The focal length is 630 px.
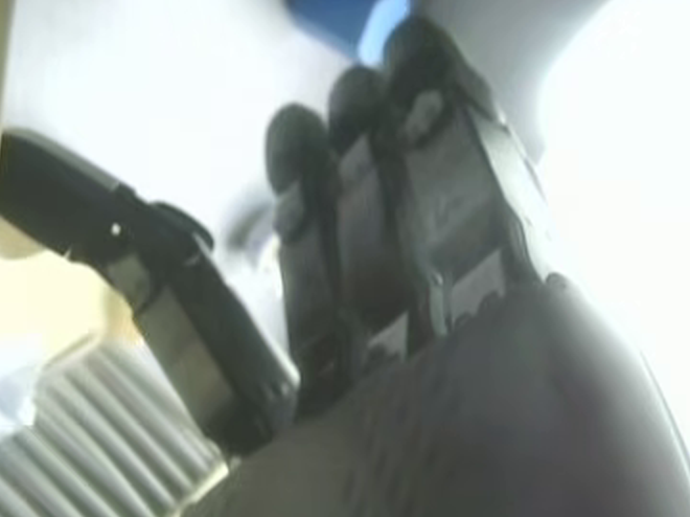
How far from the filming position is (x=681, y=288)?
14.01 inches

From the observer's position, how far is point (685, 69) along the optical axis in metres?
0.29

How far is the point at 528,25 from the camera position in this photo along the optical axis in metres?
0.33

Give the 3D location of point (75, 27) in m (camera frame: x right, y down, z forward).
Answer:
(-0.074, -0.063, 0.174)

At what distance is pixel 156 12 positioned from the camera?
0.20m

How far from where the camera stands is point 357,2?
0.787 feet

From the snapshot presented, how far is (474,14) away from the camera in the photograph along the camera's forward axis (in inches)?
13.59

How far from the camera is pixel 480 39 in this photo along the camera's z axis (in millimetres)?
349

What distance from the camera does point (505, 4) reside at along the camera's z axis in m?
0.33

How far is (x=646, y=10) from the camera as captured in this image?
0.29m
